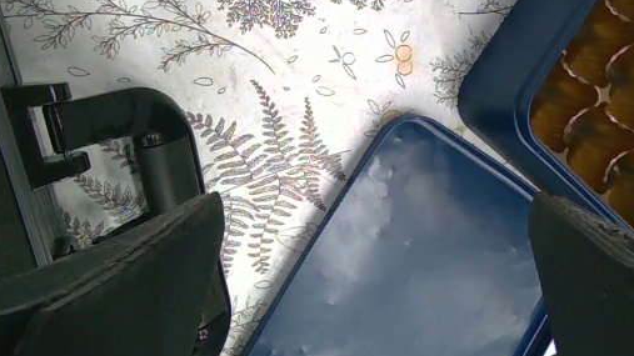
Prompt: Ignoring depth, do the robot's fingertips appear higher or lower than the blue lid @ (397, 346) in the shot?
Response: higher

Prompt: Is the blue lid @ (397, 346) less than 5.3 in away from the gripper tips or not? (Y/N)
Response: N

